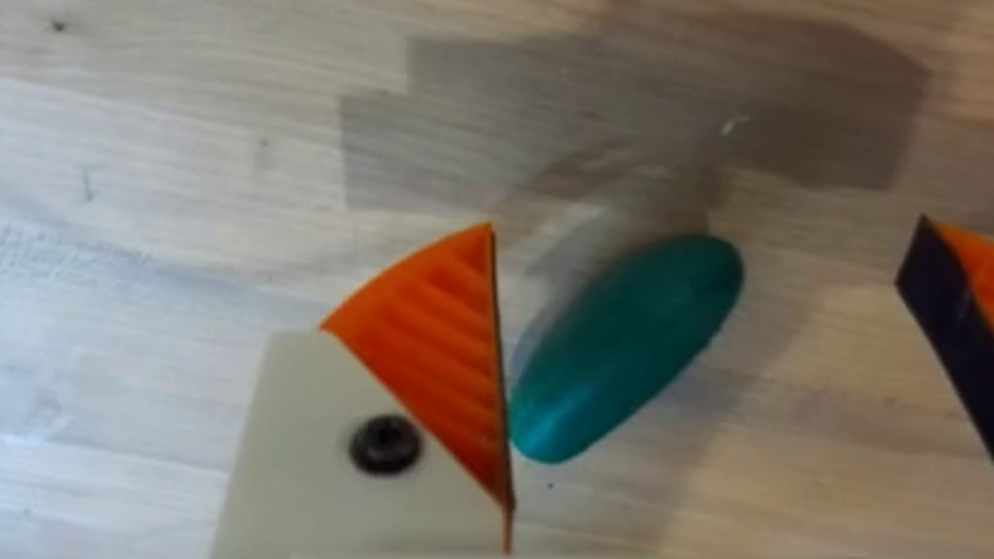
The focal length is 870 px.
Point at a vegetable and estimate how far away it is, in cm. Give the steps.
Position in the image: (627, 347)
Opposite edges: (573, 296), (666, 389)
Size in the image = √((666 - 573)² + (389 - 296)²) = 132 px
Actual size ≈ 3.4 cm
Distance from the camera = focal length · actual size / size in the image = 870 · 3.4 / 132 = 22.4 cm
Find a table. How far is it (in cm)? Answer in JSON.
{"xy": [96, 106], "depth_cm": 21.2}
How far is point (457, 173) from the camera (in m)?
0.219
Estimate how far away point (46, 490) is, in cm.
29.1
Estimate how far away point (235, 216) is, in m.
0.228
